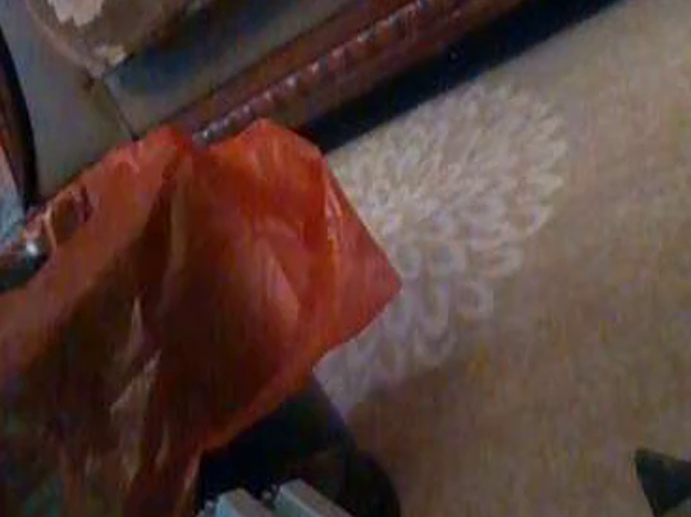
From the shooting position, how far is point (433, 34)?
79.1cm

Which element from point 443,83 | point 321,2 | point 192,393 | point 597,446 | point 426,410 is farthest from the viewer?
point 443,83

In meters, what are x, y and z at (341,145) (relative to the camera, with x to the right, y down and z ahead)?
(-0.002, -0.136, 1.001)

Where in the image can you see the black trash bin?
[304,455]

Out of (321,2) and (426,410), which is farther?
(321,2)

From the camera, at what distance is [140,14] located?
0.804m

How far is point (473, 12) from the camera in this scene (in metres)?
0.761

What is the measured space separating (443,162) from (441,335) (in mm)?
253

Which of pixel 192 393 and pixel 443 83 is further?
pixel 443 83

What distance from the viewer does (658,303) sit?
44.4cm

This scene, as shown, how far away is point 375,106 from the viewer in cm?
102.2

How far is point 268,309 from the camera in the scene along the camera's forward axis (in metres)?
0.366

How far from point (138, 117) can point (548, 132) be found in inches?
24.71

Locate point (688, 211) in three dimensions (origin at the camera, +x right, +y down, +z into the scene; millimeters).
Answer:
(290, -30, 478)

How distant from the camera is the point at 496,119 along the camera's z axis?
772mm

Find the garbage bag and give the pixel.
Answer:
[127,367]

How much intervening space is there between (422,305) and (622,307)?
21.9cm

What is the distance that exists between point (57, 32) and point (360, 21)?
0.383 m

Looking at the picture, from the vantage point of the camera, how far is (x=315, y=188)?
0.408 meters
